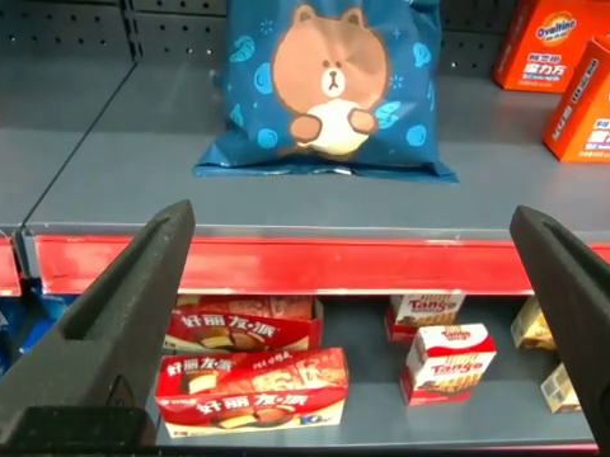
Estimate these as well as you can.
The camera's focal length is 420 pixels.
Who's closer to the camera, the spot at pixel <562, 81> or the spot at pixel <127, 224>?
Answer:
The spot at pixel <127, 224>
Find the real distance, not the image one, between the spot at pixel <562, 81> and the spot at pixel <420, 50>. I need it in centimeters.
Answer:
About 27.2 cm
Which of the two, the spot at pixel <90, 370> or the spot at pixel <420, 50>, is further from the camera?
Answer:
The spot at pixel <420, 50>
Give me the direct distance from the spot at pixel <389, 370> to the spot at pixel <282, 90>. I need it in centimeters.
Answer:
About 49.3 cm
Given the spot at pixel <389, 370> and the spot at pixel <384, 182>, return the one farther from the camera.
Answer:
The spot at pixel <389, 370>
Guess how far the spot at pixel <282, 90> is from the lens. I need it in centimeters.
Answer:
About 31.1 cm
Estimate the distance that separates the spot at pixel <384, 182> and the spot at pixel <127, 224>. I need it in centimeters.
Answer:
About 19.6 cm
